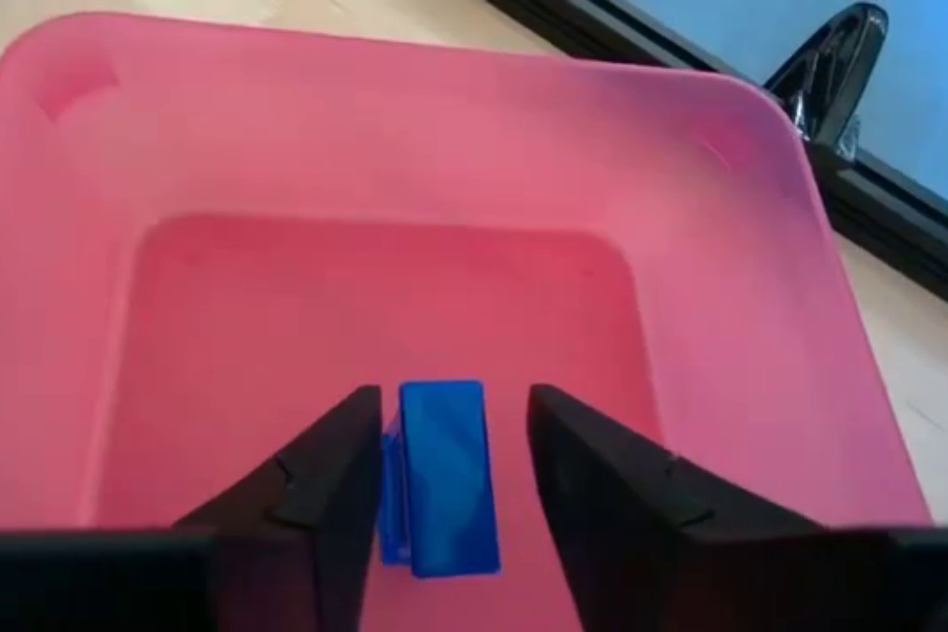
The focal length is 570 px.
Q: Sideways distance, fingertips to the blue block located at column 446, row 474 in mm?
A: 4mm left
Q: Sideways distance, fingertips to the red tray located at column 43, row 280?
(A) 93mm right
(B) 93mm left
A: B
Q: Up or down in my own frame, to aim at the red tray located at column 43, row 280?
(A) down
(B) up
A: B
